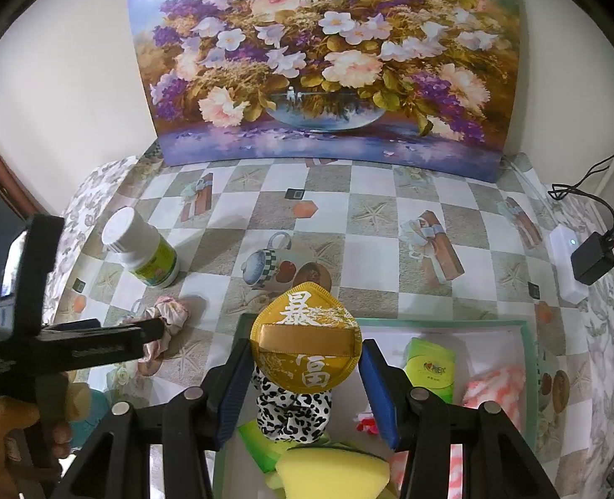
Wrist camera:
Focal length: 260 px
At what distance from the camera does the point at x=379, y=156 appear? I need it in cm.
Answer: 35.9 cm.
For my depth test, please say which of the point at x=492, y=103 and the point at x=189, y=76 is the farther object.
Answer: The point at x=189, y=76.
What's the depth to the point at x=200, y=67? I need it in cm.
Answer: 29.8 cm.
